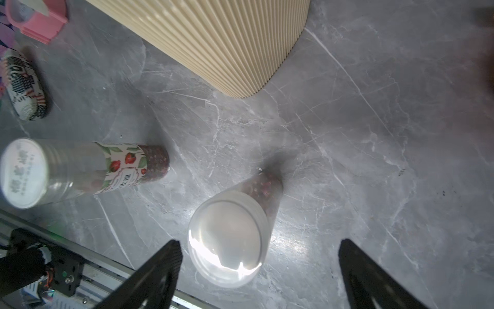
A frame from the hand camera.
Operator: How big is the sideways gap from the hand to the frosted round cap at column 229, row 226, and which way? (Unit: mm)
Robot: Left 18 mm
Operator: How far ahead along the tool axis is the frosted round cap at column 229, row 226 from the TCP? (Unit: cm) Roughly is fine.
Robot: Roughly 2 cm
